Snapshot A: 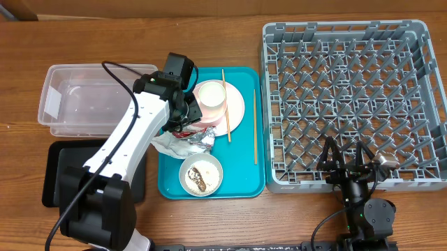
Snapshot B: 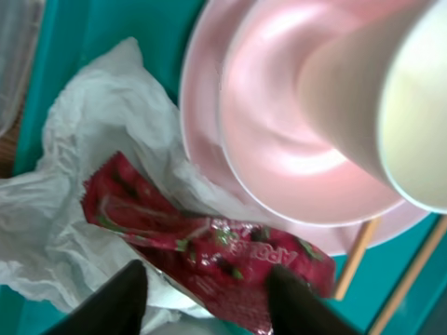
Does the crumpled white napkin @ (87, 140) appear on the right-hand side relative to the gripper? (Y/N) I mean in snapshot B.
N.
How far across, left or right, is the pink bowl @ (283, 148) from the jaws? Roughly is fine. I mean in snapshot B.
5 centimeters right.
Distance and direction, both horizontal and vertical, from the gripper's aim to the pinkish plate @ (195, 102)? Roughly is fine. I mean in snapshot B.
1 centimeter left, then 3 centimeters up.
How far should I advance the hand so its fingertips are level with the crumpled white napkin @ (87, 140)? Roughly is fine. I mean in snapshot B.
Roughly 8 centimeters.
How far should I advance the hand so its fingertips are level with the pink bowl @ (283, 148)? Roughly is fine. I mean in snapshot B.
Roughly 10 centimeters.
